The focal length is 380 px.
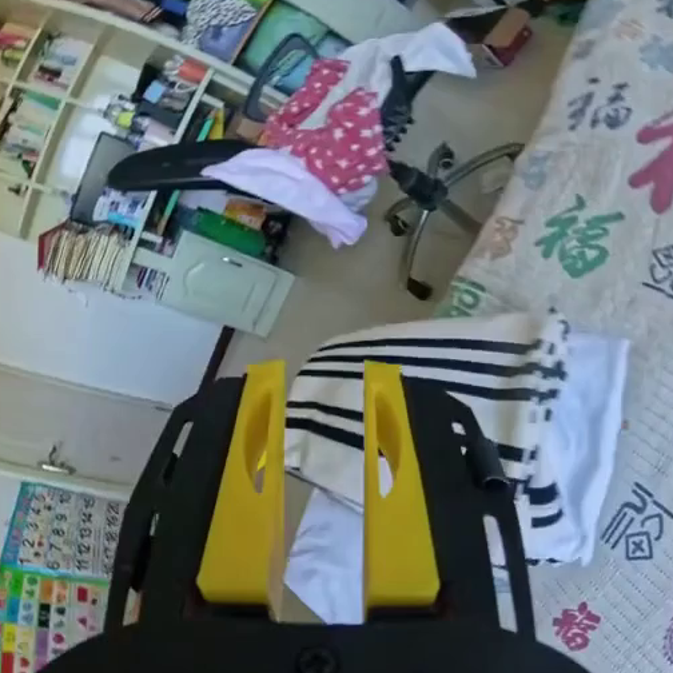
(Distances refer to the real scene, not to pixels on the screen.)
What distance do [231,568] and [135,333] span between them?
7.416 feet

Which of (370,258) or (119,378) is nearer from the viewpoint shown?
(370,258)

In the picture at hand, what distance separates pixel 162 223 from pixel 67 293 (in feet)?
2.69

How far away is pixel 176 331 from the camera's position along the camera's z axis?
2.10 meters

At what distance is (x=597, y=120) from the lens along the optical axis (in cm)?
33.7

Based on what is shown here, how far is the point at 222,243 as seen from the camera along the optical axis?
1691mm

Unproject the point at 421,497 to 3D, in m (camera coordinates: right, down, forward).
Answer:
(0.018, 0.033, 0.071)

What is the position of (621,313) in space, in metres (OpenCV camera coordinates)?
(0.244, -0.025, 0.271)

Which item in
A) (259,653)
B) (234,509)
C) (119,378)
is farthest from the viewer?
(119,378)

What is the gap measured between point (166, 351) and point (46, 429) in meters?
0.83

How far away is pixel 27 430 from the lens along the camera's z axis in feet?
4.79

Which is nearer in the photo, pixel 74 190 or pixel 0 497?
pixel 0 497

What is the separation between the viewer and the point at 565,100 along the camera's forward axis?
0.38 meters

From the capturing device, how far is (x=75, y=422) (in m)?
1.72

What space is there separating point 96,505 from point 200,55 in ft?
6.32

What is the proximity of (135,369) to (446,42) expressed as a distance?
2223 mm

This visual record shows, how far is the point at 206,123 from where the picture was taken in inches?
53.89

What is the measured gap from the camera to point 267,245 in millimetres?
1885

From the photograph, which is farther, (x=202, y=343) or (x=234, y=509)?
(x=202, y=343)

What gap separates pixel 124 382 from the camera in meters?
2.11

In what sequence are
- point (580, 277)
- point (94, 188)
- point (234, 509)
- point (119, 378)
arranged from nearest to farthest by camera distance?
point (234, 509) → point (580, 277) → point (94, 188) → point (119, 378)

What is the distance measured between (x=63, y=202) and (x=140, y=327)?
0.83 meters

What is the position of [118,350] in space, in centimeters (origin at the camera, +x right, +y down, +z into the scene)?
(-129.4, 6.3, 200.7)
